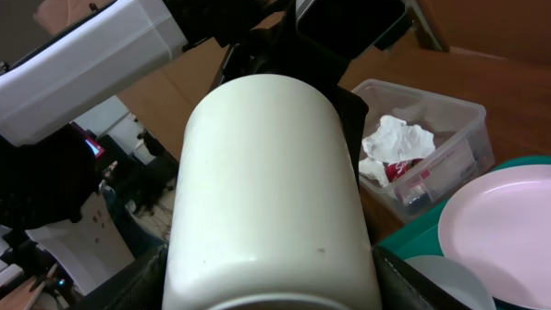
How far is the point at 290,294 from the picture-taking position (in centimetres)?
6.6

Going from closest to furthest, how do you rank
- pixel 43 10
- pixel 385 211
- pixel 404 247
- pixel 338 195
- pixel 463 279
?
1. pixel 338 195
2. pixel 463 279
3. pixel 404 247
4. pixel 385 211
5. pixel 43 10

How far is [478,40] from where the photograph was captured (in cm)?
66.2

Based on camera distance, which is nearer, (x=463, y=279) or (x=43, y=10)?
(x=463, y=279)

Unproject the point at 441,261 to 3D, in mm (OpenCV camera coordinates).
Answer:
(188, 121, 344)

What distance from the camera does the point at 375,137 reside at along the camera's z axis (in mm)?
632

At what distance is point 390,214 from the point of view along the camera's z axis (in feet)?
1.591

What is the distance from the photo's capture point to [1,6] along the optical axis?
2271 millimetres

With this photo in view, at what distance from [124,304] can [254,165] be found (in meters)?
0.044

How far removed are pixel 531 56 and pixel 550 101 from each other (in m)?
0.140

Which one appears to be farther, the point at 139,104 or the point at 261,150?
the point at 139,104

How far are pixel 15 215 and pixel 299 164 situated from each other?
1.000 feet

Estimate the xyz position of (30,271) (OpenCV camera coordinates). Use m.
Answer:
(-1.262, 0.599, 1.508)

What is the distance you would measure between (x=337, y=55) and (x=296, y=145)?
0.105 meters

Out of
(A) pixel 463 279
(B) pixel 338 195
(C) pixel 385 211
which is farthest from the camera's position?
(C) pixel 385 211

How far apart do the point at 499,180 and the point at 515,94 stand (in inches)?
8.54

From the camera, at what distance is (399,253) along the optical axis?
424 mm

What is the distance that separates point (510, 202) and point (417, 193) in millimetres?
109

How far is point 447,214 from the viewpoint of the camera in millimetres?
404

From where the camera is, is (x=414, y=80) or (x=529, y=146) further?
(x=414, y=80)

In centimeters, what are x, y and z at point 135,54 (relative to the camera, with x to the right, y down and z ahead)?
(-10.9, -7.9, 23.0)

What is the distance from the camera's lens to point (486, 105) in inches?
21.51

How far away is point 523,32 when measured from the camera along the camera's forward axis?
0.542m
